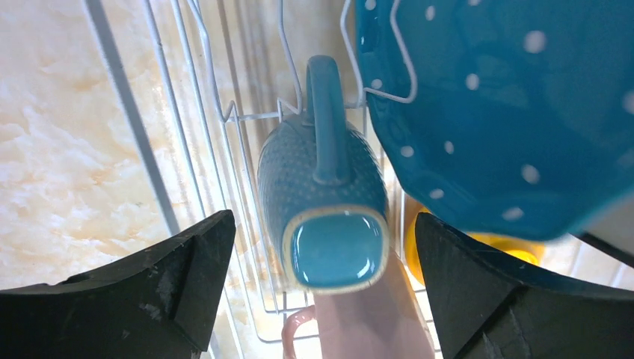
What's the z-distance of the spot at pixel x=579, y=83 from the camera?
0.096 m

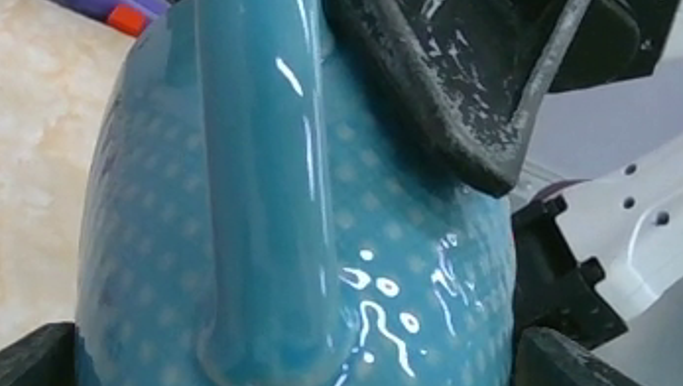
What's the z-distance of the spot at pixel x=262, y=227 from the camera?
0.098 m

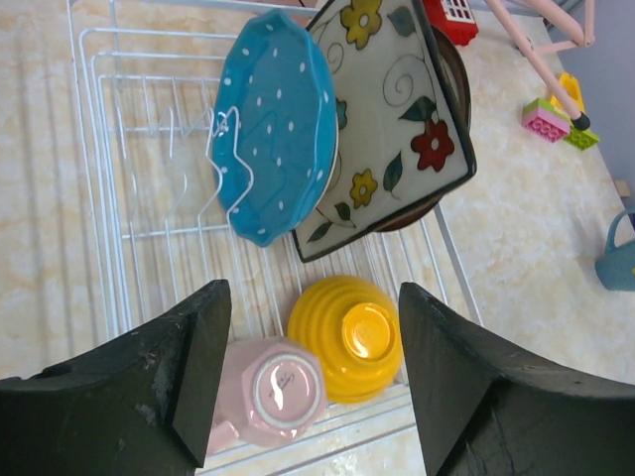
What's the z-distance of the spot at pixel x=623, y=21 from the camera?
0.725 m

